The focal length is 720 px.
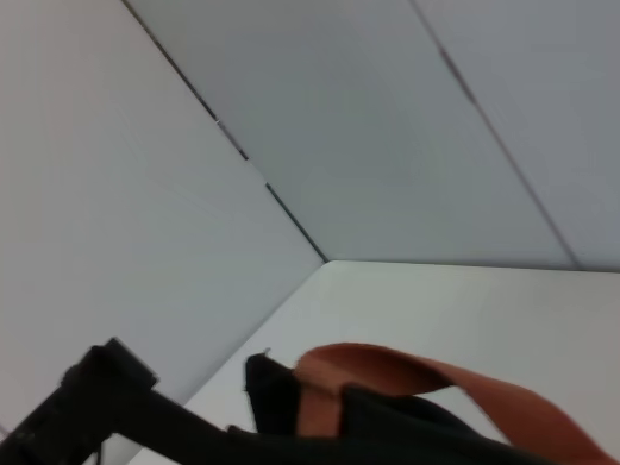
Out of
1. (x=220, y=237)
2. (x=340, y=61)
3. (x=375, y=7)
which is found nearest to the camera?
(x=375, y=7)

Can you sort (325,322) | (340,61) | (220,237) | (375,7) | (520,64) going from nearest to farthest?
1. (520,64)
2. (375,7)
3. (340,61)
4. (325,322)
5. (220,237)

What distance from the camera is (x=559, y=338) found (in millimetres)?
532

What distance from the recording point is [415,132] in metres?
0.63

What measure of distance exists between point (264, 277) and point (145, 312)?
0.16m

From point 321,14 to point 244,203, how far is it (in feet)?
1.18

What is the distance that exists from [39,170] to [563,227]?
0.56 meters

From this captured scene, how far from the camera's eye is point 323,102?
704 mm

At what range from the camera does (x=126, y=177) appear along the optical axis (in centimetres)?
85.4

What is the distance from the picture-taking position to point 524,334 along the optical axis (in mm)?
563

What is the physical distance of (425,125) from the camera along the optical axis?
611 millimetres

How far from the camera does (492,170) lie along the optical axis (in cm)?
58.9

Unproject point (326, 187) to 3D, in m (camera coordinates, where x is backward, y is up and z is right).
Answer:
(-0.822, 0.052, 0.019)

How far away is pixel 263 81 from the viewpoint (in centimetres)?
75.9

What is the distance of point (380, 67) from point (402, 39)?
0.148 feet

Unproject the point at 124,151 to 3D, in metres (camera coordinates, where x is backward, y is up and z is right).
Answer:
(-0.852, 0.096, -0.219)

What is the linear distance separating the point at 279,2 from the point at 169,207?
32.8 cm

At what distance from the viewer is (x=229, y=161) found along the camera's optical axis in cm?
91.4

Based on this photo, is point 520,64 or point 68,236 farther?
point 68,236

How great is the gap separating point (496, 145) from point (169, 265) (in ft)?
1.52

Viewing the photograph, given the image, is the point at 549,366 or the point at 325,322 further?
the point at 325,322

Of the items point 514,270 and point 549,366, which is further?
point 514,270

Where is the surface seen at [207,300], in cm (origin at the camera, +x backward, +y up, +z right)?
(-90.2, -8.5, -12.8)
